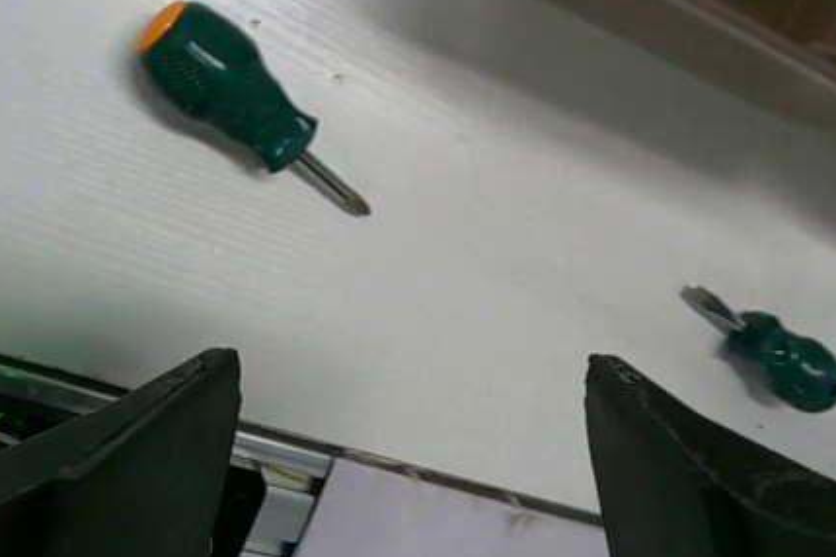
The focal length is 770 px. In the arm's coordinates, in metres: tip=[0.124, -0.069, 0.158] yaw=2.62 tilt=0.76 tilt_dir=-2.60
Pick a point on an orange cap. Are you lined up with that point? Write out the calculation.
Orange cap: pixel (162, 26)
Spot straight below the gripper: (257, 225)
Gap right in the image ~ -0.029 m
Gap up in the image ~ 0.067 m
Image right, in the arm's axes = (cos(yaw), sin(yaw)) = (cos(2.62), sin(2.62)) = (-0.867, 0.498)
Image up, in the arm's axes = (-sin(yaw), cos(yaw)) = (-0.498, -0.867)
Move = gap right * image right + gap up * image up = -0.029 * (-0.867, 0.498) + 0.067 * (-0.498, -0.867) = (-0.008, -0.073) m
Goal = tip + move = (0.124, -0.069) + (-0.008, -0.073) = (0.116, -0.142) m
Length of the move = sqrt((-0.008)**2 + (-0.073)**2) = 0.073 m
Lined up (within 0.02 m)? 0.073 >= 0.02, so no
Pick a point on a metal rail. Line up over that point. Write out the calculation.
Metal rail: pixel (0, 384)
Spot straight below the gripper: (257, 225)
Gap right in the image ~ -0.089 m
Gap up in the image ~ -0.049 m
Image right, in the arm's axes = (cos(yaw), sin(yaw)) = (cos(2.62), sin(2.62)) = (-0.867, 0.498)
Image up, in the arm's axes = (-sin(yaw), cos(yaw)) = (-0.498, -0.867)
Move = gap right * image right + gap up * image up = -0.089 * (-0.867, 0.498) + (-0.049) * (-0.498, -0.867) = (0.102, -0.002) m
Goal = tip + move = (0.124, -0.069) + (0.102, -0.002) = (0.226, -0.071) m
Length of the move = sqrt(0.102**2 + (-0.002)**2) = 0.102 m
Lined up before moving (within 0.02 m)? 0.102 >= 0.02, so no
